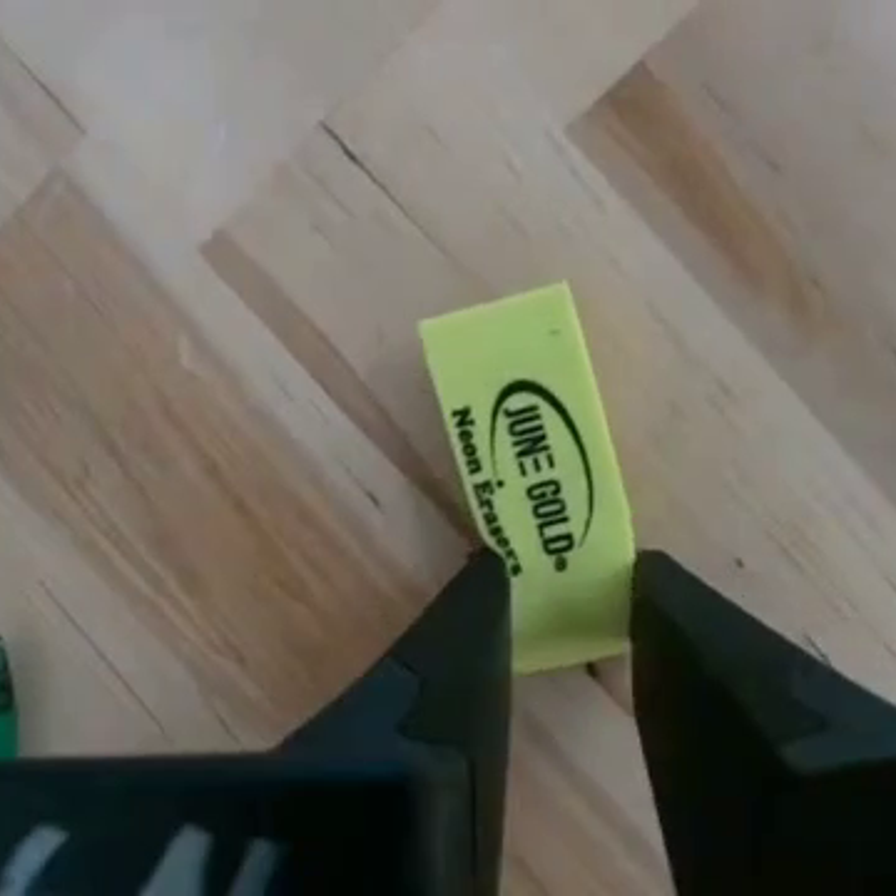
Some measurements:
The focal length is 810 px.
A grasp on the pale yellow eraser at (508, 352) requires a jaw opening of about 1.8cm.
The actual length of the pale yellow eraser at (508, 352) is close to 4.5cm.
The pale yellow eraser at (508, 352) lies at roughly 9.4cm from the camera.
